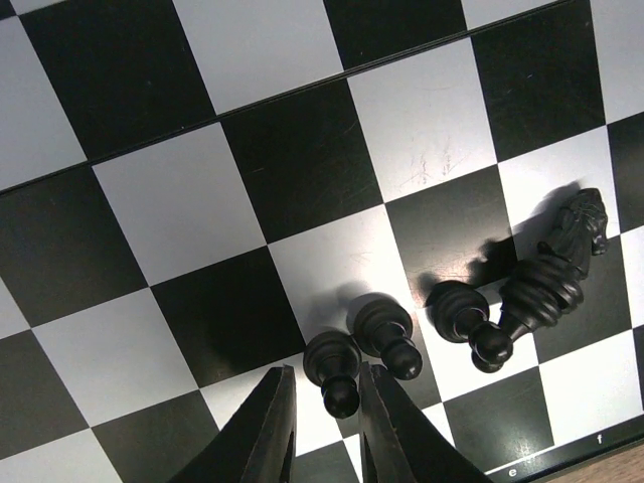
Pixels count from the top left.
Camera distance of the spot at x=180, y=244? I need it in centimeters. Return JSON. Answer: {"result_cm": 9.8}
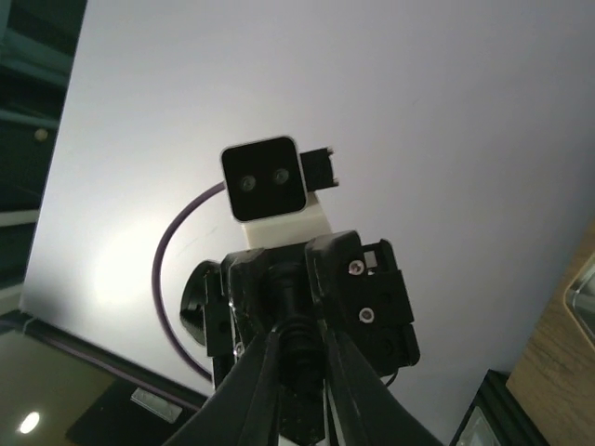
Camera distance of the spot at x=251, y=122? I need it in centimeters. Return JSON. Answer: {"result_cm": 65.3}
